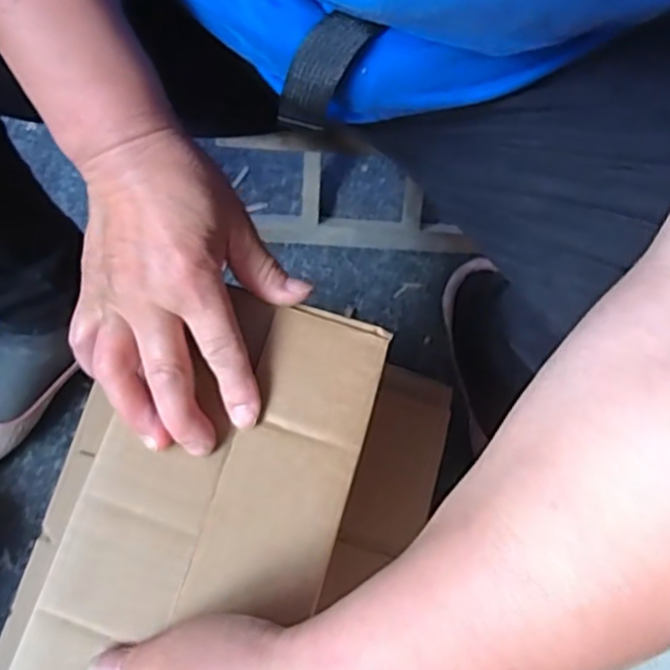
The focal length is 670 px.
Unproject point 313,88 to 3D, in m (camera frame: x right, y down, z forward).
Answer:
(-0.011, -0.119, 0.309)

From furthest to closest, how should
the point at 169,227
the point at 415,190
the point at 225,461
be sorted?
the point at 415,190
the point at 225,461
the point at 169,227

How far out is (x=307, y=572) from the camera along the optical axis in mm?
338

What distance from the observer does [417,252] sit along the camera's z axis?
677 mm

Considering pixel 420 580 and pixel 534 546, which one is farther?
pixel 420 580

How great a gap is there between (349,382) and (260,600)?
112mm

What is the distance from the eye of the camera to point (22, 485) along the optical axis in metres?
0.605

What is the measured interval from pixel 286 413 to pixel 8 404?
1.071 ft

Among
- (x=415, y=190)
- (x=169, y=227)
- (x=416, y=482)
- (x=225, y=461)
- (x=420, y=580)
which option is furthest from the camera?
(x=415, y=190)

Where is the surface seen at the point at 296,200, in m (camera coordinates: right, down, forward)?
(-0.042, -0.142, 0.684)

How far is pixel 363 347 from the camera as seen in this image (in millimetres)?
362

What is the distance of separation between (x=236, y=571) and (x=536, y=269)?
21.2 cm

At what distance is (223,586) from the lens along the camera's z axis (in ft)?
1.091

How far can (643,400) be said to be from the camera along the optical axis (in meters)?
0.201

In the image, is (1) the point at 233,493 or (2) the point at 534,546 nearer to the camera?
(2) the point at 534,546

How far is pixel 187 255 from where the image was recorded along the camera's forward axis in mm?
312

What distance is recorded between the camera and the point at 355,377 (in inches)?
14.14

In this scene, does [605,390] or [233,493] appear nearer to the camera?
[605,390]

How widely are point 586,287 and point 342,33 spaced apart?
160 millimetres

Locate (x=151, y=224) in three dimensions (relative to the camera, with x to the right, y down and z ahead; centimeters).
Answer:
(-8.9, -5.4, 31.4)

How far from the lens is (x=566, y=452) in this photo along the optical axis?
0.697 feet

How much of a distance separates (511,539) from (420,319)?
44.0cm

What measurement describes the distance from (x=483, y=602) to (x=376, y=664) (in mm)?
41
